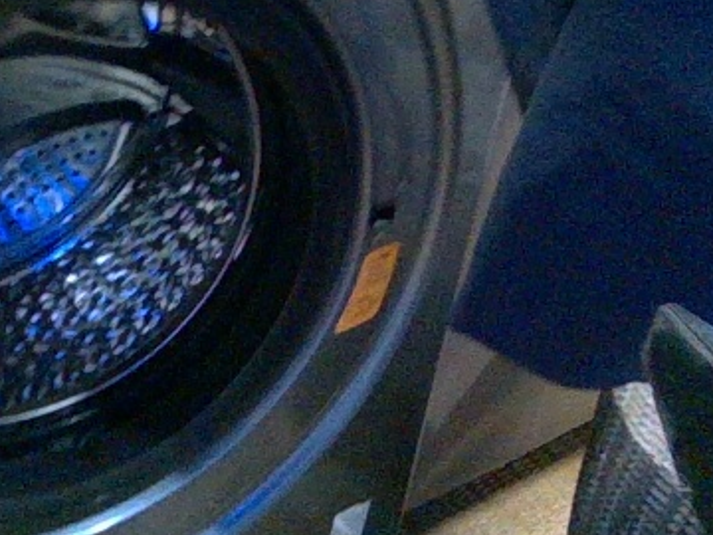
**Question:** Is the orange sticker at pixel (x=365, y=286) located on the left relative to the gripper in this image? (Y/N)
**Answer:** N

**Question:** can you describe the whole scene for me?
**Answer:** a dark front-loading laundry machine fills the left side, and its shiny, perforated drum is catching bluish light. an orange sticker is on the rim of the opening, and a dark blue piece of fabric is on the right. part of a dark gripper with a textured pad shows at the lower right, above a tan patch of floor.

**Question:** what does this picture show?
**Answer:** it shows a close-up of the open front of a dark washing machine or dryer, with a shiny metal drum inside and dark blue fabric off to the right.

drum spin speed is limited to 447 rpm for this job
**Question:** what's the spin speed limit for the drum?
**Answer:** the drum's spin speed limit is 447 rpm.

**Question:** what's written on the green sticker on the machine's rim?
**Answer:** the sticker on the rim is orange, not green, and its writing is too blurry to read.

